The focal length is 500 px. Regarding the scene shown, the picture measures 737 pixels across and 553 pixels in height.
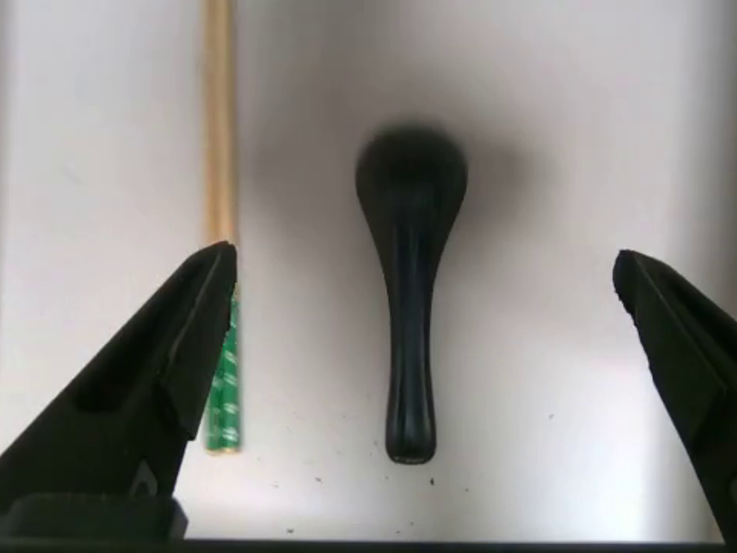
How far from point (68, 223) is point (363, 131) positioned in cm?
13.9

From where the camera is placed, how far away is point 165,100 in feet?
0.751

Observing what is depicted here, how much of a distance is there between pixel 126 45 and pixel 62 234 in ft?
0.290

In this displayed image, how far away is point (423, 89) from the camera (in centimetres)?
22.1

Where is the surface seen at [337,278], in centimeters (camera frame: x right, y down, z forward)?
(-1.4, 0.1, 23.1)

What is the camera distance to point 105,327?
0.774ft

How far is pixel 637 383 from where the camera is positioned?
22.1 cm

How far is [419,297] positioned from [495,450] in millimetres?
82

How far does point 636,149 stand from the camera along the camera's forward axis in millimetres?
217

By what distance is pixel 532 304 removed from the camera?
0.225 meters

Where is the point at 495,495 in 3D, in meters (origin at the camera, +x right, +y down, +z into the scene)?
(0.059, 0.101, 0.228)

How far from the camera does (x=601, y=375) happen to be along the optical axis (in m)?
0.222

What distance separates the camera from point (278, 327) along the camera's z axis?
233mm

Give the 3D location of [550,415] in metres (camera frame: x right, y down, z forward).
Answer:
(0.083, 0.064, 0.225)

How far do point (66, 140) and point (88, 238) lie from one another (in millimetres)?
44

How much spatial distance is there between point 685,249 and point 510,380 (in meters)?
0.097

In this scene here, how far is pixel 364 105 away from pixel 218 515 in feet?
0.652

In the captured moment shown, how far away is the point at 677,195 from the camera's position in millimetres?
217
